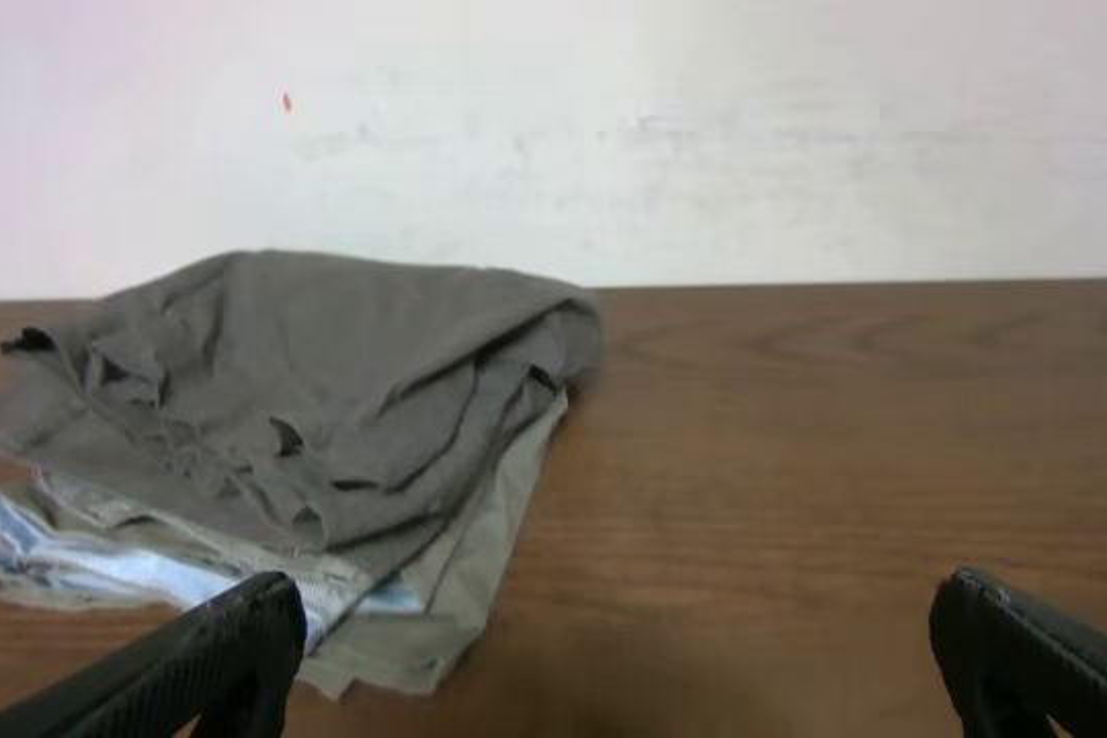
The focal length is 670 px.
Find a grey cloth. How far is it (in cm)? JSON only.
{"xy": [277, 390], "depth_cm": 39.9}
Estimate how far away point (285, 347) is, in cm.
41.8
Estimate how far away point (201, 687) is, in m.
0.073
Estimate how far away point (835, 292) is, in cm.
63.4
